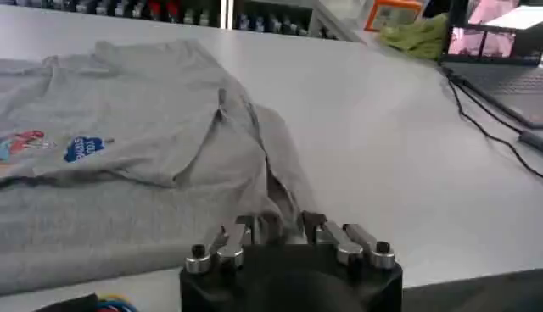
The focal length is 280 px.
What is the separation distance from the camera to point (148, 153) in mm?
289

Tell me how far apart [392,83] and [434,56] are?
0.25 metres

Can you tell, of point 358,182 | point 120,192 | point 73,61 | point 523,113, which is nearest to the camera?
point 120,192

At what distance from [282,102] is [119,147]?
9.24 inches

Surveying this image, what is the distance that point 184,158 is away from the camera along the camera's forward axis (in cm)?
29.4

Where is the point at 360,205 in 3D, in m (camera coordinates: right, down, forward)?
(0.090, 0.047, 0.297)

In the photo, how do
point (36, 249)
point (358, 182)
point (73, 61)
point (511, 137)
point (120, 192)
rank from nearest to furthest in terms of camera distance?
point (36, 249) → point (120, 192) → point (358, 182) → point (73, 61) → point (511, 137)

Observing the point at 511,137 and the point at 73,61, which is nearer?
the point at 73,61

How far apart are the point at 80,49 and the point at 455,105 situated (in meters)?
0.66

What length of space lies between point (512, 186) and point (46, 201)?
52.4 centimetres

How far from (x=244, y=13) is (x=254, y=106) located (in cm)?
125.5

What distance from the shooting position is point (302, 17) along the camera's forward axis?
1.49m

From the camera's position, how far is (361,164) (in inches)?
13.71

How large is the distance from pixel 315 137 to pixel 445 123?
0.832 feet

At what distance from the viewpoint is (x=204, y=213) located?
0.25 metres

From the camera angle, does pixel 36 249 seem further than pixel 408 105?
No

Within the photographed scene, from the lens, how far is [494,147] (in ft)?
1.43

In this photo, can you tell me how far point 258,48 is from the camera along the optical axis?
1.861ft

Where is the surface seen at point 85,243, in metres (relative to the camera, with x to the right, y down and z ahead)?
(-0.147, 0.064, 0.216)

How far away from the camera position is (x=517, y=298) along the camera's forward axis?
294 millimetres

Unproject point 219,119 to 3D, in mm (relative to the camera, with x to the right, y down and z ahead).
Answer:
(-71, -52, 357)

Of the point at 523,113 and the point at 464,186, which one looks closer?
the point at 464,186
